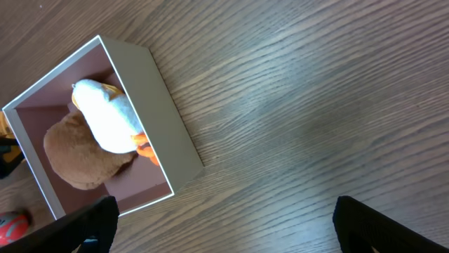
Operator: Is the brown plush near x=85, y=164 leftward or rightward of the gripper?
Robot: Left, that's it.
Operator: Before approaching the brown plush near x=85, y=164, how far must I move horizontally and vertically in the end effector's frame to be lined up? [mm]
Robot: You'd move 182 millimeters left and 100 millimeters down.
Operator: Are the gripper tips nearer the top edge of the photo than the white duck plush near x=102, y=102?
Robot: No.
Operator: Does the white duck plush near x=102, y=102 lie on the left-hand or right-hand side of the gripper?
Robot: Pretty sure it's left.
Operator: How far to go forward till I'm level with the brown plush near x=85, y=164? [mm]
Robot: About 177 millimeters along the axis.
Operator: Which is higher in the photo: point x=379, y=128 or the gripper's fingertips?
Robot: Point x=379, y=128 is higher in the photo.
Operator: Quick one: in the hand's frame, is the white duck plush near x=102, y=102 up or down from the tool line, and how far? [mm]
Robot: It's 20 millimeters down.
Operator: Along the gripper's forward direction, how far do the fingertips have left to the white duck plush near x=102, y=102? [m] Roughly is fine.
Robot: The white duck plush near x=102, y=102: 0.20 meters.
